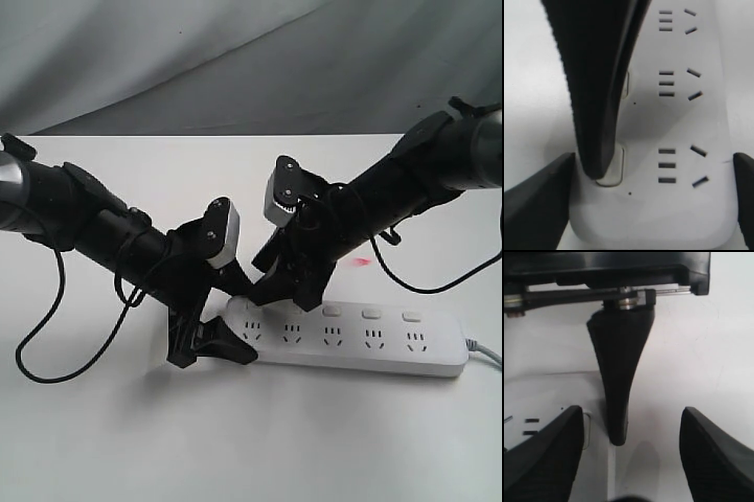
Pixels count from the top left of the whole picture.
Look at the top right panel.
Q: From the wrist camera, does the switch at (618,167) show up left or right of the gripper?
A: To reach the switch at (618,167), the hand has to go left.
